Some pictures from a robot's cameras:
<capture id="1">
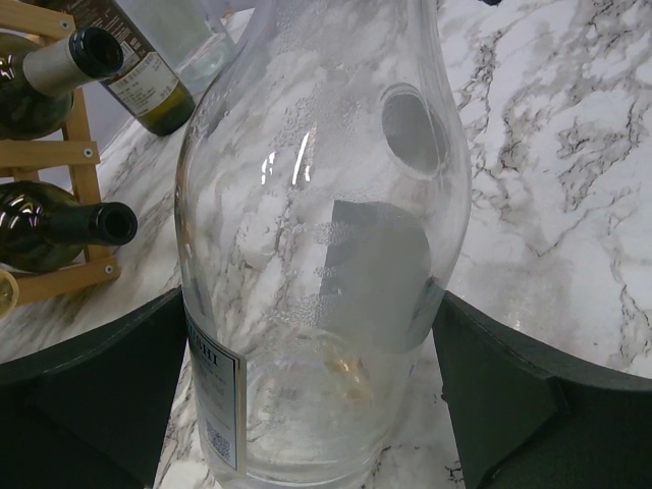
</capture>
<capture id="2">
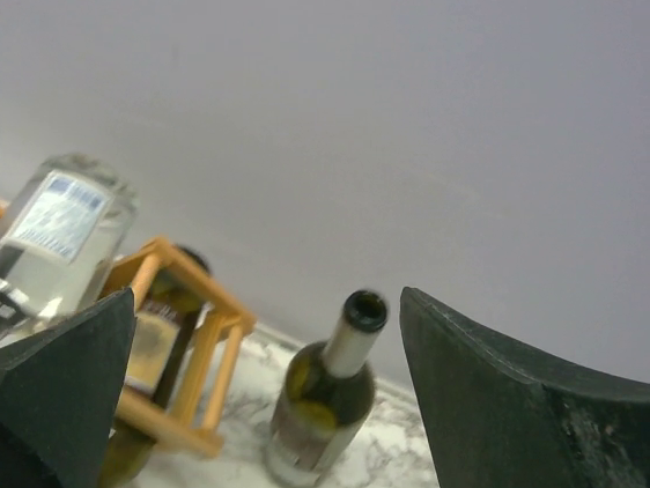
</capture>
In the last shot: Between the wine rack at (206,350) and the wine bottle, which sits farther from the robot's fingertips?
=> the wine rack
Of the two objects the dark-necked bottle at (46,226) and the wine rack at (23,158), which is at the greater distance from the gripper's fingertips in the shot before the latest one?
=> the wine rack
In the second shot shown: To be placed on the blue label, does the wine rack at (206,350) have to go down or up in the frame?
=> up
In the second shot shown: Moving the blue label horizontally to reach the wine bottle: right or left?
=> right
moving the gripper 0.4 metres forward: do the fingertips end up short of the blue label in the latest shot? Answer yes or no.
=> no
